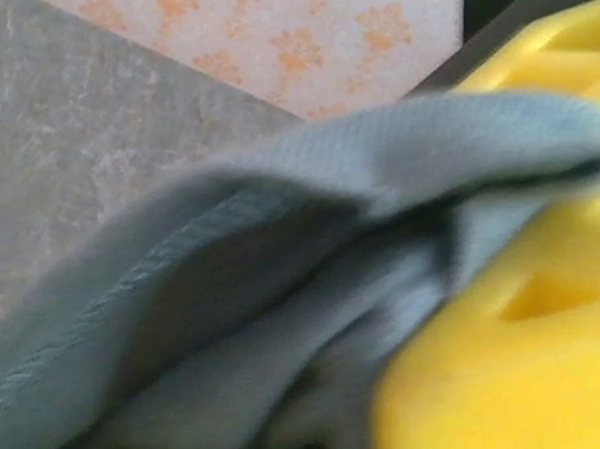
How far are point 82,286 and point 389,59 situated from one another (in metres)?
0.633

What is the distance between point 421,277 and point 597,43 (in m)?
0.045

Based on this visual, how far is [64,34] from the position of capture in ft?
1.993

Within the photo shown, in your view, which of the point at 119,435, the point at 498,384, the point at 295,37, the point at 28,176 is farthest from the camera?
the point at 295,37

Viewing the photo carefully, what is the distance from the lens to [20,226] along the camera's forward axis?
44.8 centimetres

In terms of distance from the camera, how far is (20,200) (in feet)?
1.515

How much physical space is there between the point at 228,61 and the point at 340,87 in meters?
0.127

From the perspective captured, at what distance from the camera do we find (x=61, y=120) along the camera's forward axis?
53.1 centimetres

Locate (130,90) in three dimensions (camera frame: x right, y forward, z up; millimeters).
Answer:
(-162, 590, 128)

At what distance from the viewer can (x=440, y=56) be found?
648mm

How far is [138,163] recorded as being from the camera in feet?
1.751

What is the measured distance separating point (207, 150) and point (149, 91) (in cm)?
8.8

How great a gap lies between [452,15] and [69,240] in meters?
0.410

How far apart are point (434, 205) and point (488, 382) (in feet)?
0.062

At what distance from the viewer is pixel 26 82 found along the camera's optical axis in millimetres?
545

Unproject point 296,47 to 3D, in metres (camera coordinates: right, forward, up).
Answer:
(-0.005, 0.673, 0.186)

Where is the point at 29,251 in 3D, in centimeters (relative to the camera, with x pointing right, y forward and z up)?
(-19.7, 43.7, -2.0)

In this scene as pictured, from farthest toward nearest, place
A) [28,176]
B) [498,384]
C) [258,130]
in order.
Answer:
[258,130] > [28,176] > [498,384]

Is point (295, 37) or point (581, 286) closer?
point (581, 286)

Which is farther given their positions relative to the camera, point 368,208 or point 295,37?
point 295,37

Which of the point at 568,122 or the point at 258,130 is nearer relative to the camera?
the point at 568,122

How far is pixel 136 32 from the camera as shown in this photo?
27.61 inches

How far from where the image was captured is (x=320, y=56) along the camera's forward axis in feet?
2.216
